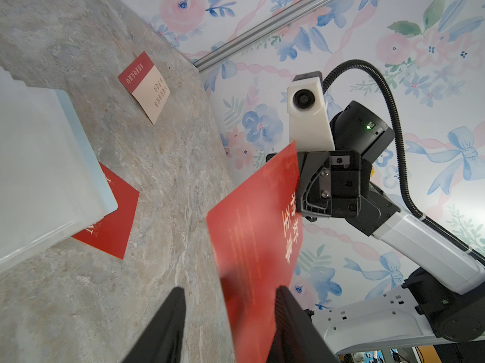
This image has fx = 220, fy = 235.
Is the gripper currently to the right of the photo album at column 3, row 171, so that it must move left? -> Yes
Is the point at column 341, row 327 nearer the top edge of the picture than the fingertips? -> No
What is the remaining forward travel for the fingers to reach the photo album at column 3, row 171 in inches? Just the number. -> 4.0
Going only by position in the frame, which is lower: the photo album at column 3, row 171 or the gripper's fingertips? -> The gripper's fingertips
